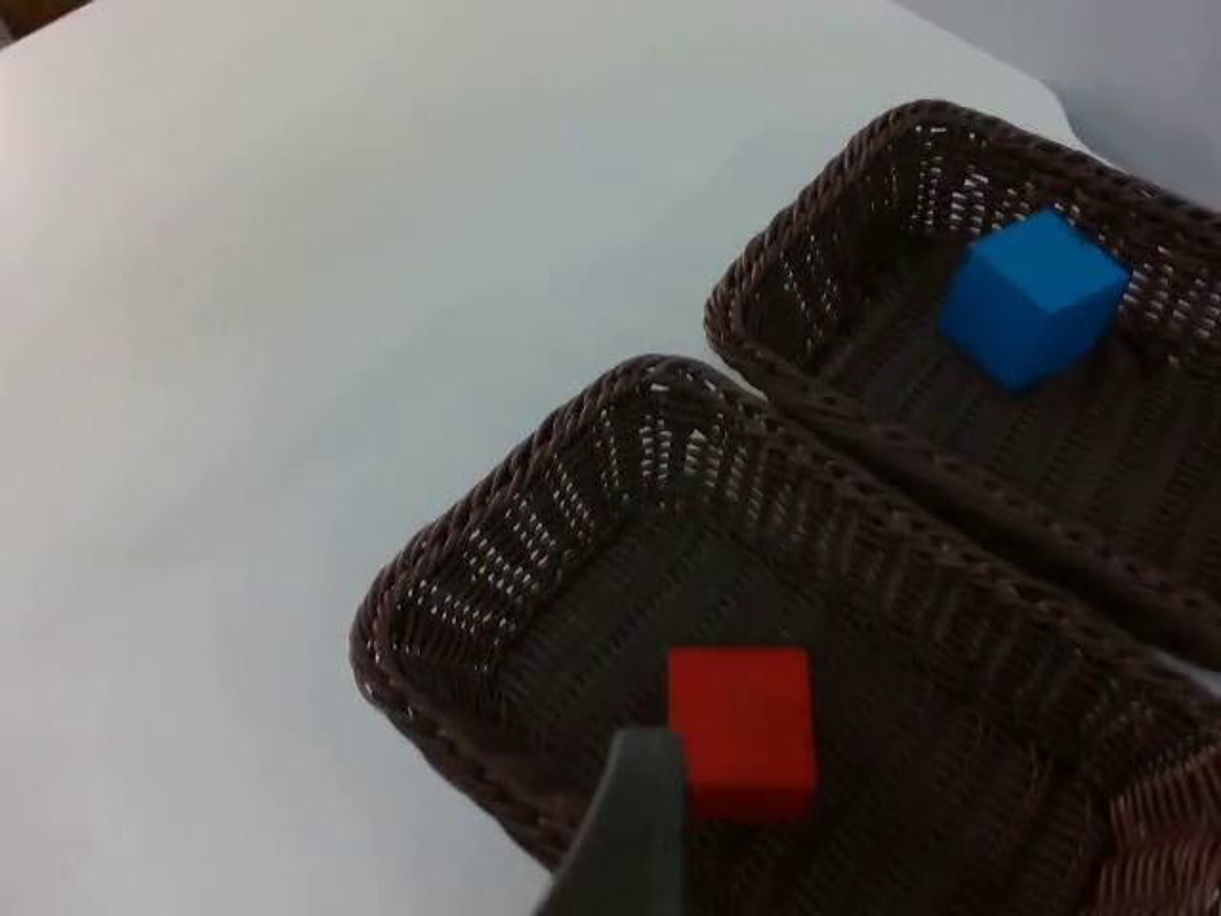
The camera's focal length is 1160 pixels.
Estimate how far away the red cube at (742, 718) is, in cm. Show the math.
Real span ~ 6.2 cm
Endpoints: (742, 647), (742, 819)
Span in pixels = 819 - 647 = 172 px
Depth = focal length * real span / span in pixels = 1160 * 6.2 / 172 = 41.8 cm
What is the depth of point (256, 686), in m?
0.48
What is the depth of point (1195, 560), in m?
0.48
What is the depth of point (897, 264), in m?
0.57
